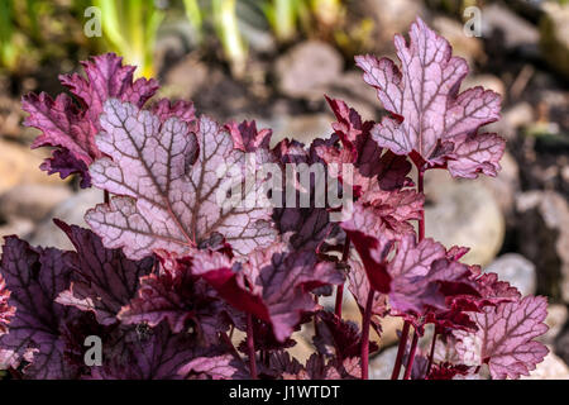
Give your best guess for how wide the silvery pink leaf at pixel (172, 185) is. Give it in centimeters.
About 10.2 cm across.
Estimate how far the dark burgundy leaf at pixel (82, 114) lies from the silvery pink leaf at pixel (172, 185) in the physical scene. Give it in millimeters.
About 91 mm apart.
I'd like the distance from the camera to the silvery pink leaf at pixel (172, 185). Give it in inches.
The silvery pink leaf at pixel (172, 185) sits about 20.7 in away.
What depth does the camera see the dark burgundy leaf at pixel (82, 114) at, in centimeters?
Estimated at 58.2 cm.
